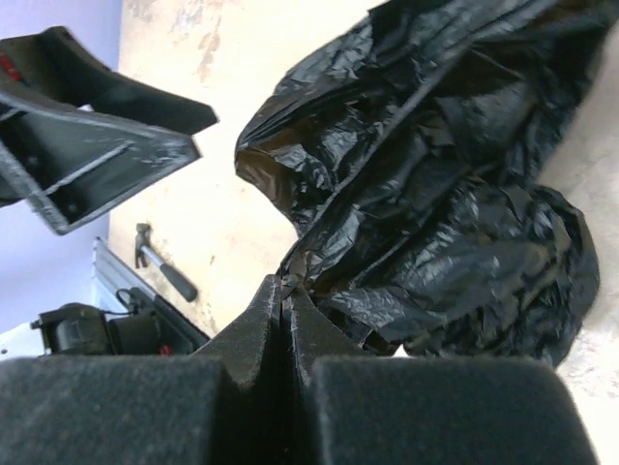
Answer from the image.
The image puts point [199, 56] at a depth of 482 mm.
Between point [172, 35] and point [269, 242], the one that comes first in depth is point [269, 242].
In the real scene, point [172, 35] and point [168, 117] are separated by 311 mm, point to point.
Point [168, 117] appears at a camera distance of 282 mm.
Of point [249, 198] and point [80, 79], nearest the camera position is point [80, 79].
